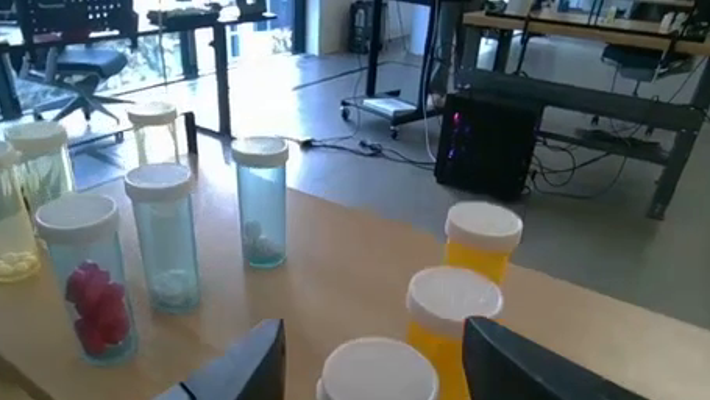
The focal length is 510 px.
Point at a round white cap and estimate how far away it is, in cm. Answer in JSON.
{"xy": [482, 224], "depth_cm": 17.8}
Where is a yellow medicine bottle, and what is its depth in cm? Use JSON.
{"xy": [454, 296], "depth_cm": 13.9}
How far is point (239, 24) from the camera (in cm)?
262.5
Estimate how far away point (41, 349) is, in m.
0.200
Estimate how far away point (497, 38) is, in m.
3.025
